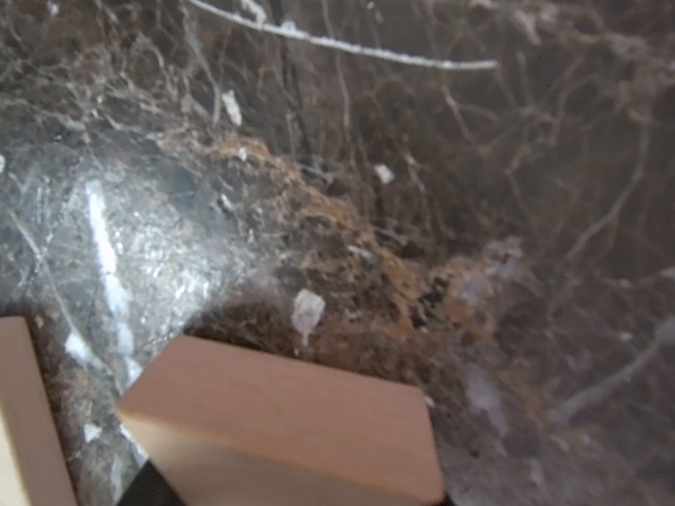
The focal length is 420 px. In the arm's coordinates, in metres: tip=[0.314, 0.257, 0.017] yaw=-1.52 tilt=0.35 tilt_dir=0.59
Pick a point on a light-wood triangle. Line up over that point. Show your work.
Light-wood triangle: at (287, 438)
Going straight down, the gripper lands at: (282, 451)
Offset right in the picture ≈ 0.005 m
Offset up in the picture ≈ 0.018 m
Picture right, in the arm's axes = (cos(yaw), sin(yaw)) = (cos(-1.52), sin(-1.52)) = (0.051, -0.999)
Picture up, in the arm's axes = (-sin(yaw), cos(yaw)) = (0.999, 0.051)
Move = offset right × picture right + offset up × picture up = 0.005 × (0.051, -0.999) + 0.018 × (0.999, 0.051) = (0.018, -0.004) m
New position = tip + move = (0.314, 0.257) + (0.018, -0.004) = (0.332, 0.253) m
Distance to move = √(0.018² + (-0.004)²) = 0.018 m
Lined up before the move (within 0.02 m)? 0.018 < 0.02, so yes
